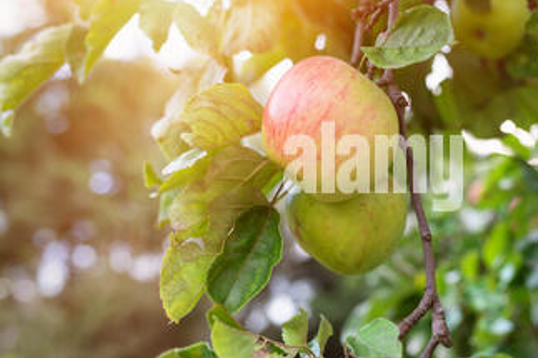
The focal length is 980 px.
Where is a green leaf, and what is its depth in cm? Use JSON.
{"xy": [247, 258], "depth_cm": 52.5}
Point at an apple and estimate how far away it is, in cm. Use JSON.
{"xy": [325, 124], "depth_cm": 49.7}
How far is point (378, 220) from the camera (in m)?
0.584
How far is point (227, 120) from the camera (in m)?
0.518
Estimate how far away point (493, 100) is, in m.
0.695
